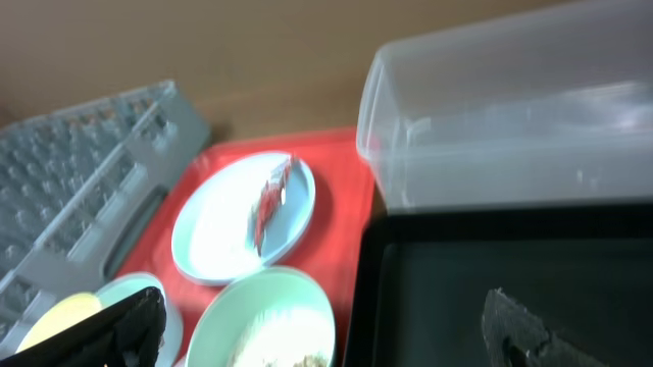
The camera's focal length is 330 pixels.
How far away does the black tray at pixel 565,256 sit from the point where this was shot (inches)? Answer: About 10.0 in
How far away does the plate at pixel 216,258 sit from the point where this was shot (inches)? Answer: About 14.6 in
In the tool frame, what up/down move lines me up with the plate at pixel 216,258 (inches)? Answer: Down by 6.3 in
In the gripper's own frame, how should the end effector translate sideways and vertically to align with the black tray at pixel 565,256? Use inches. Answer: Right by 7.4 in, down by 3.4 in
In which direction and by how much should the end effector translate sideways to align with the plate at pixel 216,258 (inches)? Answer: Left by 4.8 in
